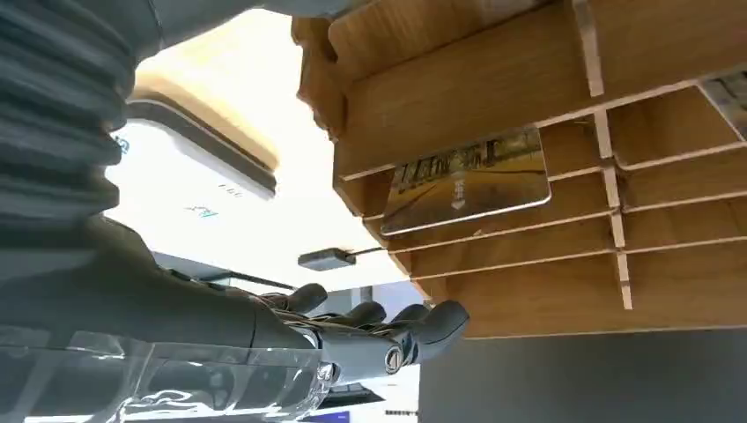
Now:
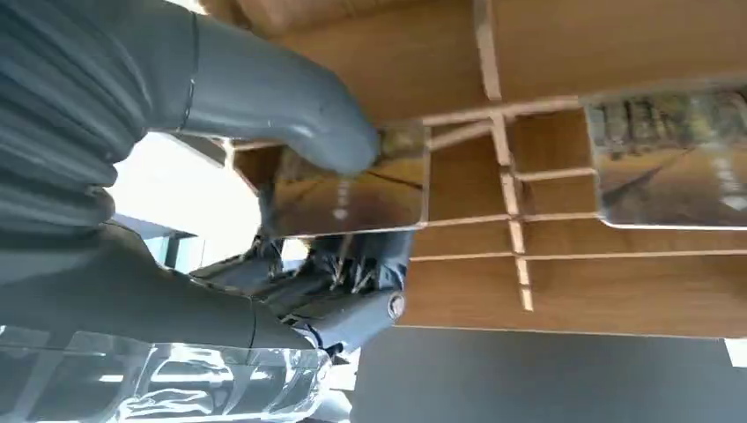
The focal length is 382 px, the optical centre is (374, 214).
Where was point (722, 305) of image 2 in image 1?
out of view
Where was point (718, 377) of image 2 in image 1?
out of view
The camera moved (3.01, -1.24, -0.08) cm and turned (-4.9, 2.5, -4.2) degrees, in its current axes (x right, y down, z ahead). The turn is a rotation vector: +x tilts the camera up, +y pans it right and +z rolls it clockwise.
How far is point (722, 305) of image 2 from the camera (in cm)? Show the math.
Same point in image 1: out of view, so can't triangulate
Depth by eye ≈ 17.8 cm
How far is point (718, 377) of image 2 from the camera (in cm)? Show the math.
Same point in image 1: out of view, so can't triangulate
Depth by eye ≈ 23.6 cm
